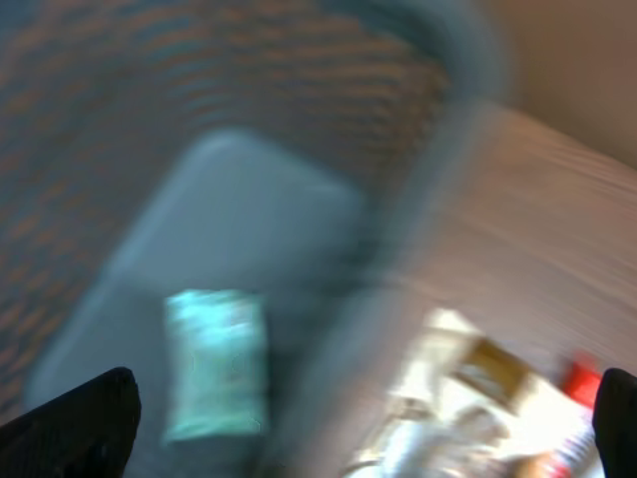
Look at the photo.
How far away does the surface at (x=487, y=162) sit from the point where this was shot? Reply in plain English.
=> The distance between the camera and the surface at (x=487, y=162) comes out to 19.8 inches.
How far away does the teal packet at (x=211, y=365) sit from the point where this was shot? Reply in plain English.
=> The distance between the camera and the teal packet at (x=211, y=365) comes out to 16.9 inches.
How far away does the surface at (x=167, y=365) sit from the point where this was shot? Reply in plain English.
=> The distance between the camera and the surface at (x=167, y=365) comes out to 17.1 inches.
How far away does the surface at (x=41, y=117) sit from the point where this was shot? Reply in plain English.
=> The distance between the camera and the surface at (x=41, y=117) comes out to 12.5 inches.
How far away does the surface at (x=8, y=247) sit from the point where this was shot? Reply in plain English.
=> The distance between the camera and the surface at (x=8, y=247) comes out to 13.6 inches.
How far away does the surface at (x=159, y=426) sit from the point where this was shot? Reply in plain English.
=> The distance between the camera and the surface at (x=159, y=426) comes out to 16.4 inches.
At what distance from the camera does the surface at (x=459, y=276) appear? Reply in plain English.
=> The surface at (x=459, y=276) has a depth from the camera of 18.3 inches.
